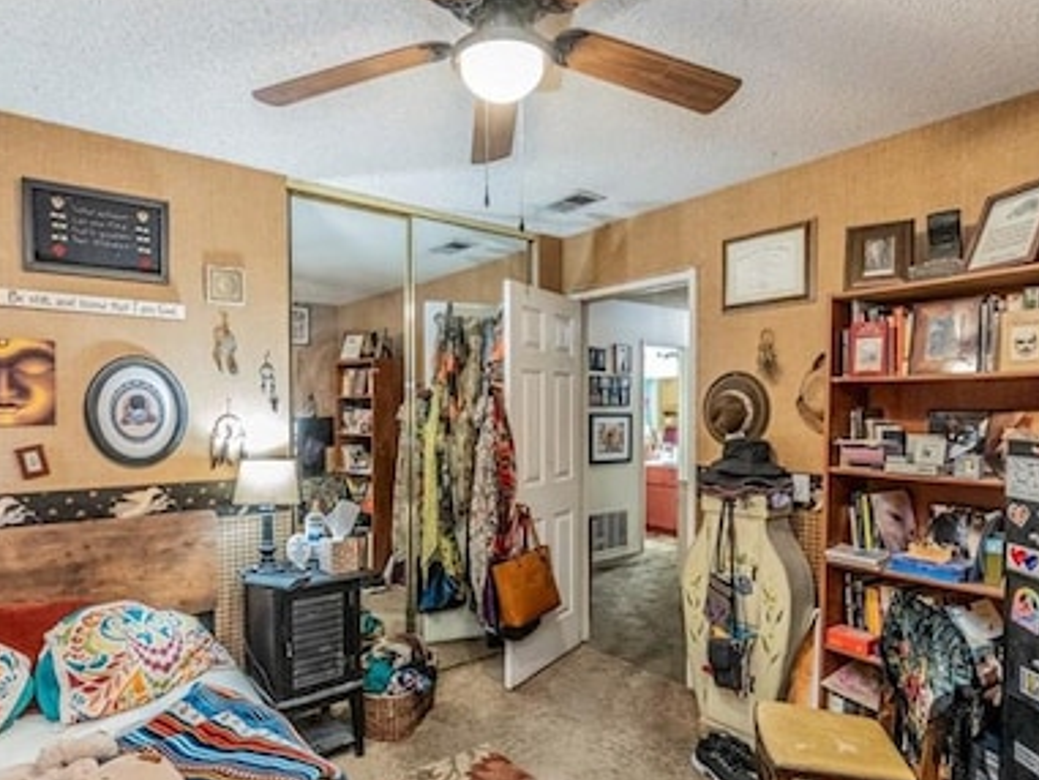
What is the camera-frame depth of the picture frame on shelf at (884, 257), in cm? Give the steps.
Edge pixels: (844, 253), (914, 253)
True span across the view ≈ 27.7 cm
Span in the image = 914 − 844 = 70 px
Focal length ≈ 650 px
Distance from the camera = focal length × true span ÷ span in the image = 650 × 27.7 ÷ 70 = 257.2 cm
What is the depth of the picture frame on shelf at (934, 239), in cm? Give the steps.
Edge pixels: (938, 210), (938, 277)
True span across the view ≈ 23.9 cm
Span in the image = 277 − 210 = 67 px
Distance from the camera = focal length × true span ÷ span in the image = 650 × 23.9 ÷ 67 = 231.9 cm
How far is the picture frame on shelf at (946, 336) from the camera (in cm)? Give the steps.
Edge pixels: (946, 300), (946, 374)
True span across the view ≈ 26.7 cm
Span in the image = 374 − 300 = 74 px
Distance from the camera = focal length × true span ÷ span in the image = 650 × 26.7 ÷ 74 = 234.5 cm
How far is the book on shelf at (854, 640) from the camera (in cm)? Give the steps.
Edge pixels: (823, 634), (877, 648)
True span across the view ≈ 21.4 cm
Span in the image = √((877 − 823)² + (648 − 634)²) = 56 px
Distance from the camera = focal length × true span ÷ span in the image = 650 × 21.4 ÷ 56 = 248.4 cm
